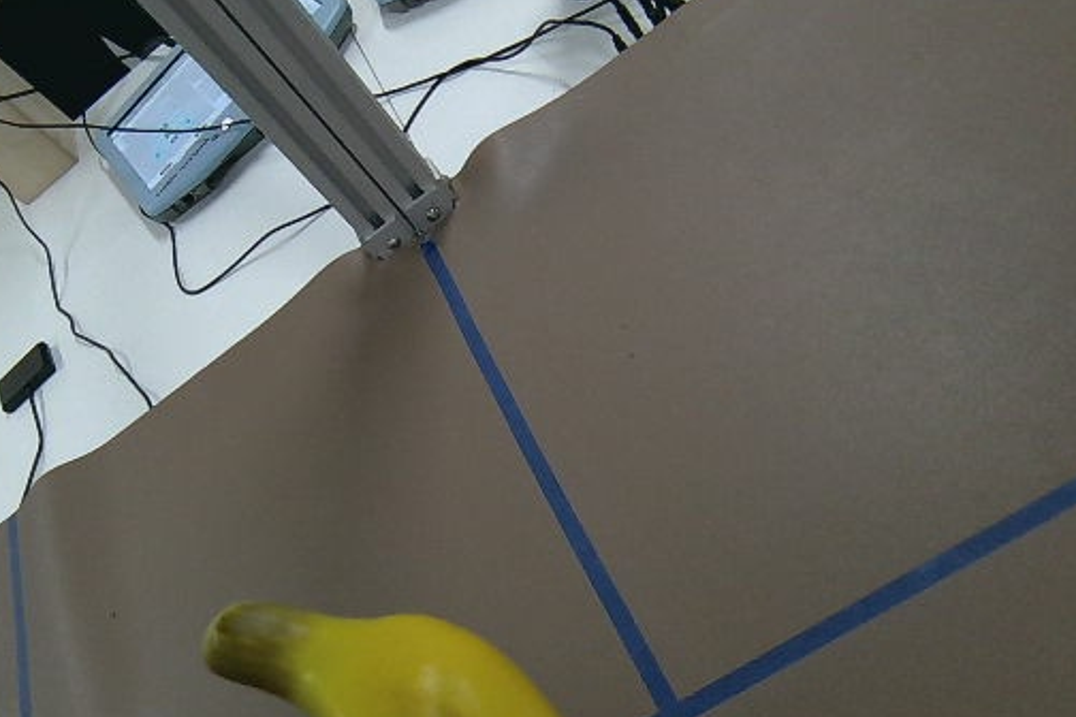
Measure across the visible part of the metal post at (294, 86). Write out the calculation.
Physical span ≈ 5.9 cm
Endpoints: (257, 121), (334, 50)
Span in pixels = √((334 − 257)² + (121 − 50)²) = 105 px
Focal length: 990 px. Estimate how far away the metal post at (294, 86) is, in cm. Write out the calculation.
Distance from the camera = focal length × physical span / span in pixels = 990 × 5.9 / 105 = 55.6 cm
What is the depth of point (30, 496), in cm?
77.3
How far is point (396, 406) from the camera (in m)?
0.612
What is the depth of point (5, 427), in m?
1.047
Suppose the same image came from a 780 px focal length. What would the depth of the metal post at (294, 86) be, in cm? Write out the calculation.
Distance from the camera = focal length × physical span / span in pixels = 780 × 5.9 / 105 = 43.8 cm
